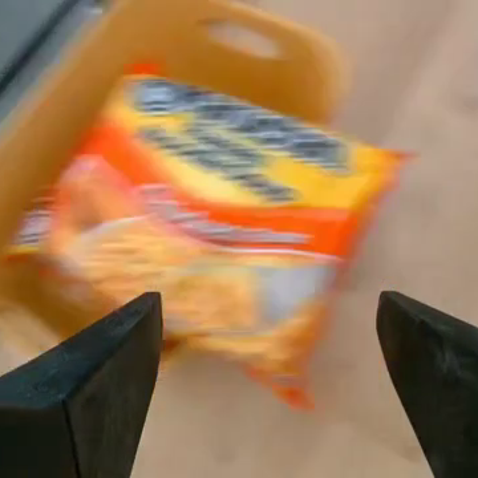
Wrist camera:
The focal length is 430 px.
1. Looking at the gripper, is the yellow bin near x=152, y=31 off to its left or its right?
left
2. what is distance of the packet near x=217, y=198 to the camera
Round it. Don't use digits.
seventeen centimetres
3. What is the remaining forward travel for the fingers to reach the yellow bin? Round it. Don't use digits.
eighteen centimetres
